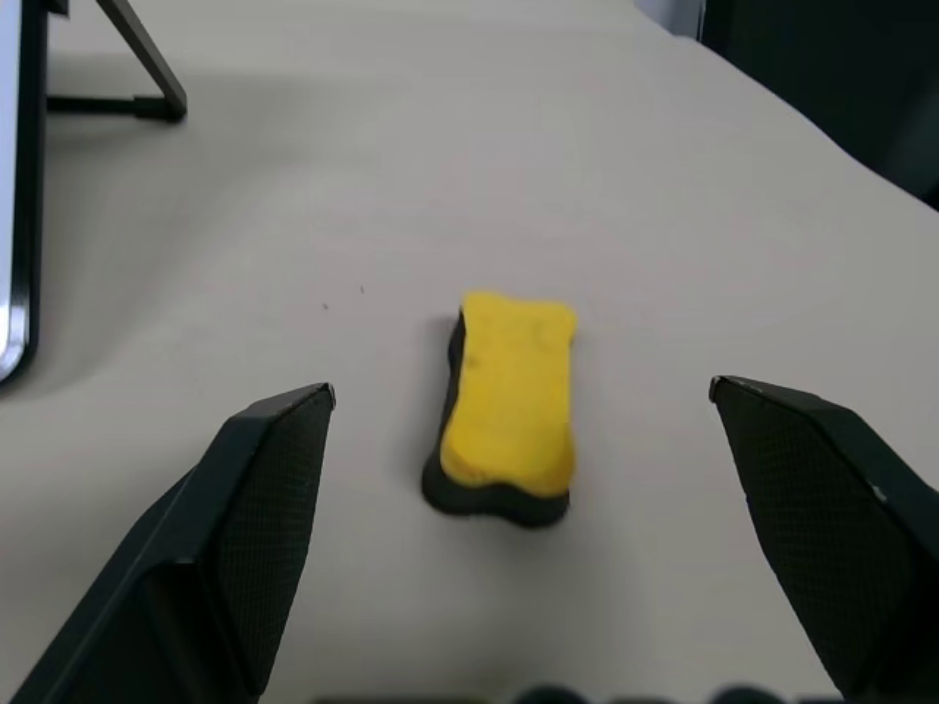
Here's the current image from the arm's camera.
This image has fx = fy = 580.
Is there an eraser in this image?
Yes.
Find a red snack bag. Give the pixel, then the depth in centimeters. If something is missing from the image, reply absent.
absent
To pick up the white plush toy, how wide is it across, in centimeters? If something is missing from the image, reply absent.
absent
